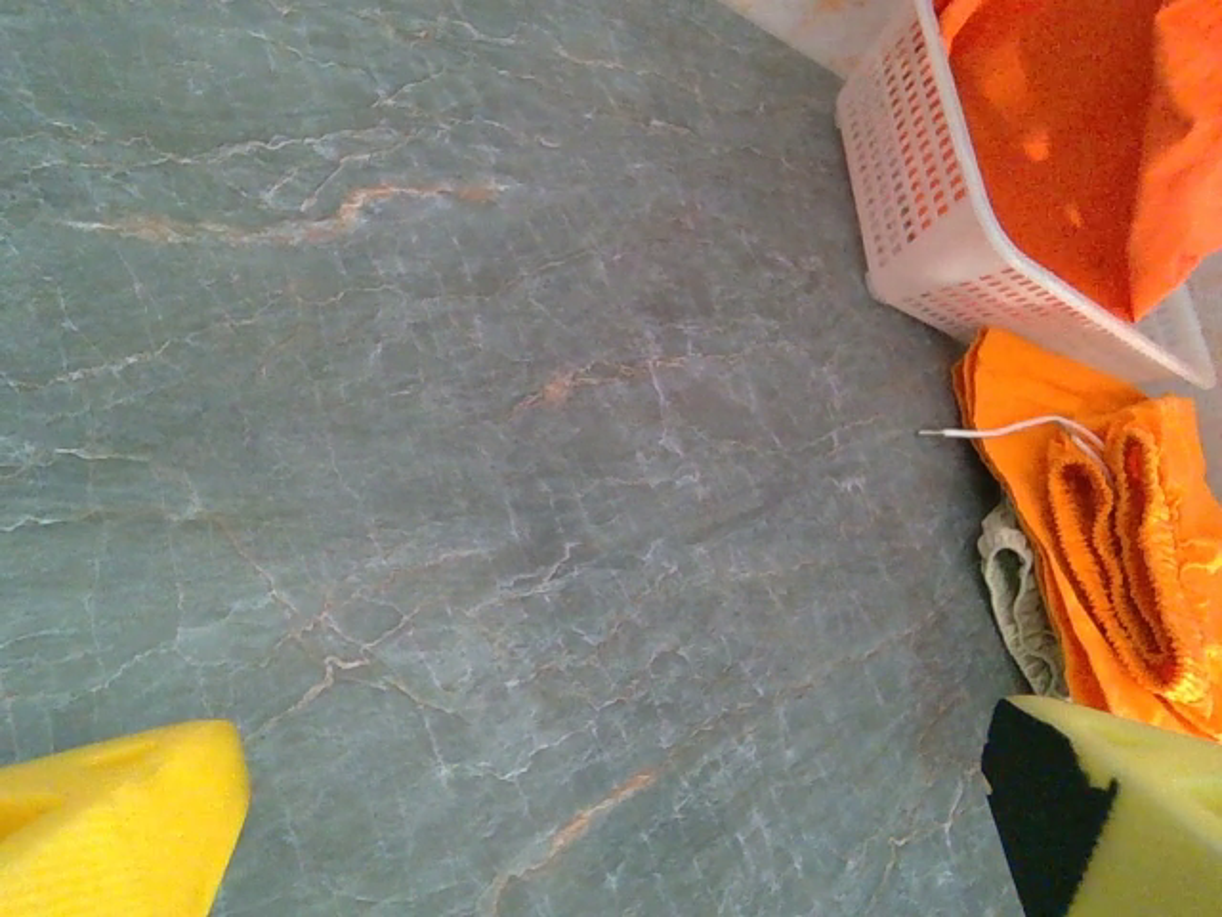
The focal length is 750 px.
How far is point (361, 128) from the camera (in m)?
0.322
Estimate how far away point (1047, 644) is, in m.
0.470
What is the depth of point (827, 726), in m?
0.367
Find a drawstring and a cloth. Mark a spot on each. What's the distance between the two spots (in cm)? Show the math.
Drawstring: pixel (1083, 438), depth ≈ 51.6 cm
Cloth: pixel (1007, 558), depth ≈ 48.2 cm
Offset across the image ≈ 10.7 cm
Depth offset = 51.6 - 48.2 = 3.4 cm
Total distance = √(offset across the image² + depth offset²) = √(10.7² + 3.4²) = 11.2 cm
